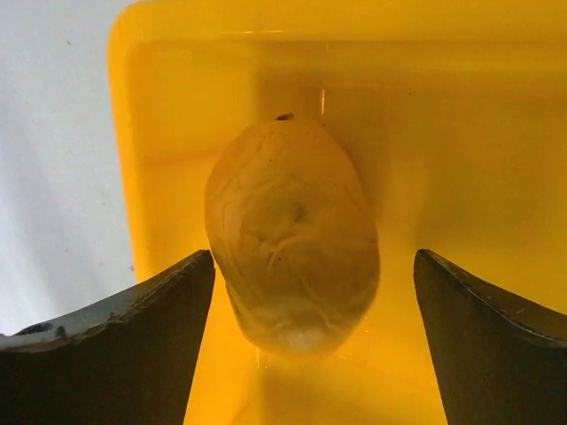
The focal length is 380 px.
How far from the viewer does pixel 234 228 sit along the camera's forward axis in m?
0.122

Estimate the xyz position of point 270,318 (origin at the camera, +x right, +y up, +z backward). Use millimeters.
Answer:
(-4, -34, -124)

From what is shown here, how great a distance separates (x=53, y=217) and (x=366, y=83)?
26.4cm

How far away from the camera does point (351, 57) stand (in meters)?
0.140

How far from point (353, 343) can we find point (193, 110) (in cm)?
12.6

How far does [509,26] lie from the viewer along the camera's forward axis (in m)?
0.074

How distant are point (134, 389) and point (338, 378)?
12.8 centimetres

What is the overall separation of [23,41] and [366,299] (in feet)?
0.913

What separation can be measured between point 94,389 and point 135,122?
0.088 meters

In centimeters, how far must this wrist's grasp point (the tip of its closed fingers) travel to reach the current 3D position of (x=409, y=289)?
4.4

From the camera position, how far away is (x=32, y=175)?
0.302 m

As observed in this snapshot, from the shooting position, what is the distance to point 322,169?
12.5 cm

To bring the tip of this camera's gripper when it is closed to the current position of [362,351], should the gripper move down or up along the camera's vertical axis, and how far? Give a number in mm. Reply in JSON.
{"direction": "down", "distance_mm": 49}

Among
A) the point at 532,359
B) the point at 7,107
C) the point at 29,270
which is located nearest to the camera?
the point at 532,359

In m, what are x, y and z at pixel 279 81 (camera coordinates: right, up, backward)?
(-0.001, 0.056, -0.164)

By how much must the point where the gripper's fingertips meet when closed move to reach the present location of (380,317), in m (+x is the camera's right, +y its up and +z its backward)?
(0.032, -0.029, -0.019)

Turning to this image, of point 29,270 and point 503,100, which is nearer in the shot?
point 503,100

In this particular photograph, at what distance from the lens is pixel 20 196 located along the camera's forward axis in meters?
0.320

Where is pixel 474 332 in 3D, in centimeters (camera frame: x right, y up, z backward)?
(4.7, -3.0, -9.0)

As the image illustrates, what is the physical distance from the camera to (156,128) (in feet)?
0.454

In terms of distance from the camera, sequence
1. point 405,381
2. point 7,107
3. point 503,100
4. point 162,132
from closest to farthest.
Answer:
point 503,100, point 162,132, point 405,381, point 7,107

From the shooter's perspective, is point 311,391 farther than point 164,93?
Yes

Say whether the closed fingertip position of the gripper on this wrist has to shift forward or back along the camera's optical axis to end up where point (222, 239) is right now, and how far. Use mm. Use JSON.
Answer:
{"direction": "back", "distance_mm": 23}

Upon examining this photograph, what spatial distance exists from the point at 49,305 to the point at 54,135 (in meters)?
0.159

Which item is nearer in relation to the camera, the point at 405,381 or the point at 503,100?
the point at 503,100

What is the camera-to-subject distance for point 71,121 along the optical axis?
0.258 m

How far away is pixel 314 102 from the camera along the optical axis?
0.158 m
